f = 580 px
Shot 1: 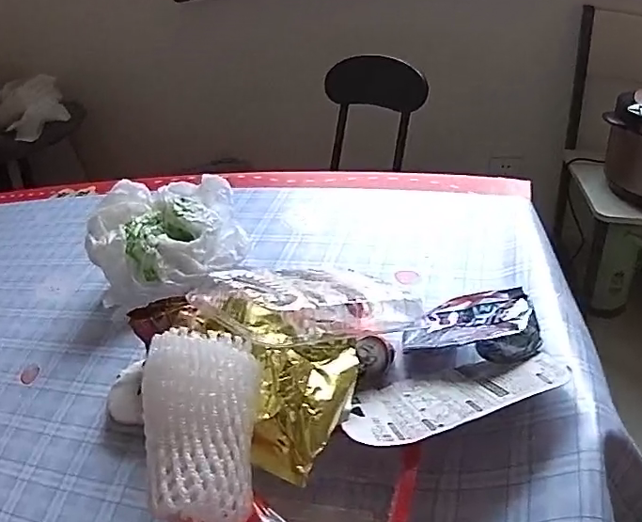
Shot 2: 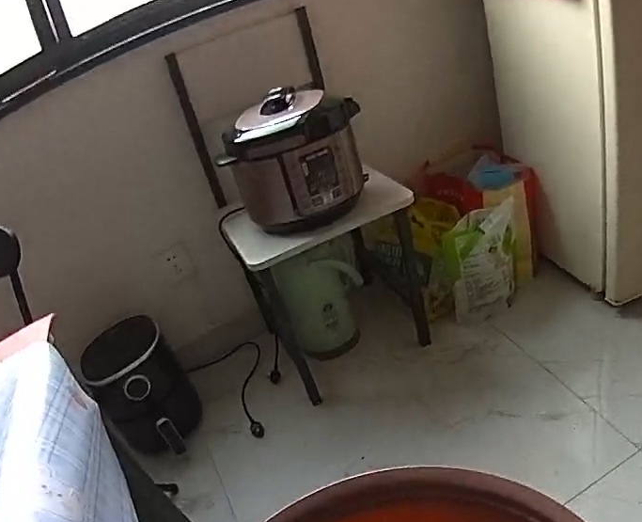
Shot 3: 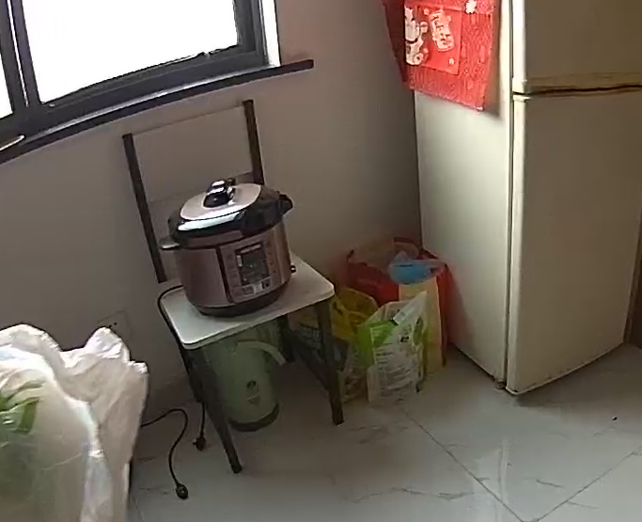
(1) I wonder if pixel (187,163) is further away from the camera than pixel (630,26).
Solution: yes
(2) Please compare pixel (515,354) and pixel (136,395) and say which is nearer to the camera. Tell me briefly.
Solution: Closer: pixel (136,395)
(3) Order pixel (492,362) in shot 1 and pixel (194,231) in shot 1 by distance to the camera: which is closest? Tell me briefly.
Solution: Looks like pixel (492,362) in shot 1.
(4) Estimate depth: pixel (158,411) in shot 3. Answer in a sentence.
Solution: It's about 68.8in away.
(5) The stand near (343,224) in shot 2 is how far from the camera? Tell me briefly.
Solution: Around 47.9in.
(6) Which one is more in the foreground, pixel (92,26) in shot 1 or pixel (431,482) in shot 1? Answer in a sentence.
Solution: The closer one is pixel (431,482) in shot 1.
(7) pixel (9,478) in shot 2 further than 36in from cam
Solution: no
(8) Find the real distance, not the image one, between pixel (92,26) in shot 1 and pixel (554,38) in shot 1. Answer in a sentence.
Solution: I'd say 49.2in.
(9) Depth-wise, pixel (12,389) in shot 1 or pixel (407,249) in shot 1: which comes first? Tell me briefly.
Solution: Pixel (12,389) in shot 1, I think.
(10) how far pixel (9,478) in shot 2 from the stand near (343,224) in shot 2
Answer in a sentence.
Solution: The distance is about 36.2in.
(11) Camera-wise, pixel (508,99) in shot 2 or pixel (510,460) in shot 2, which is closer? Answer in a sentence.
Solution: It looks like pixel (510,460) in shot 2 is nearer.
